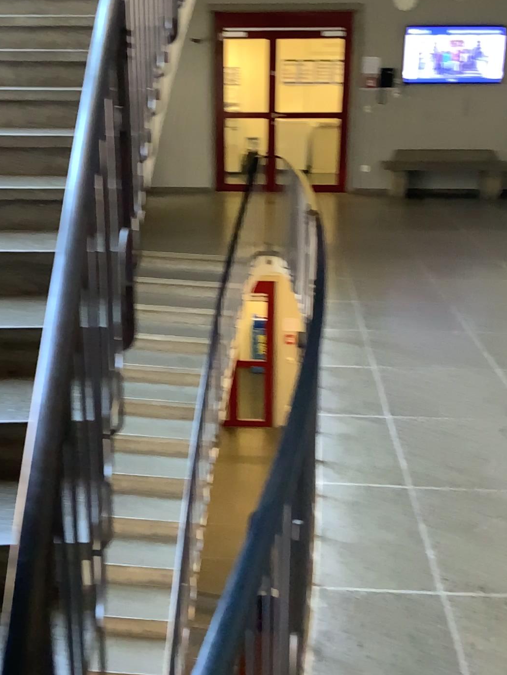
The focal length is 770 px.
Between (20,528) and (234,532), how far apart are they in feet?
1.27

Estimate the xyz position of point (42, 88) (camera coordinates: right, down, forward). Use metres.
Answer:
(-0.94, -1.10, 3.36)

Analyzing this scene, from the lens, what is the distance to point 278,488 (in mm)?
1814

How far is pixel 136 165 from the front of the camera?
2.81 metres

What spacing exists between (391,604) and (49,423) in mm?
1614

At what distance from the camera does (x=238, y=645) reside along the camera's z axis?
4.21 feet

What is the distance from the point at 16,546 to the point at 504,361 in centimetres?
401

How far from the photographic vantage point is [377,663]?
2.26m

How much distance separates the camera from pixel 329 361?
455 centimetres

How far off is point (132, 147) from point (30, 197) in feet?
1.36

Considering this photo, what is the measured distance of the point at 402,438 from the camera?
3614mm

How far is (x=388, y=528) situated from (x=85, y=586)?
1.75 m

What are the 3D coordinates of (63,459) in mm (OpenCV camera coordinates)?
(-333, 214, 1367)

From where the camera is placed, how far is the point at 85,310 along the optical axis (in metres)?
1.53

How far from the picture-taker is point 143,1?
9.14ft

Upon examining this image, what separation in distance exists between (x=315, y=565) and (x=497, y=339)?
2698mm

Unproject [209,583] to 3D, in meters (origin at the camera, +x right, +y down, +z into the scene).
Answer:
(-0.07, 0.38, 1.21)

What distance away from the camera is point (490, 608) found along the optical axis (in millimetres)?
2485
